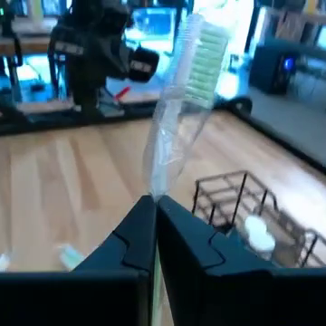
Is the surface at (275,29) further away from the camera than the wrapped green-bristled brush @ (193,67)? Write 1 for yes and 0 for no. 1
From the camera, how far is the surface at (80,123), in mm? 649
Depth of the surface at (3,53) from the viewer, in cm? 130.3
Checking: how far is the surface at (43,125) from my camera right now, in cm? 61.5
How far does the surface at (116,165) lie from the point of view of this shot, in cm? 54.0
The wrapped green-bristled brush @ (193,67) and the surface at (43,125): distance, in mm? 577
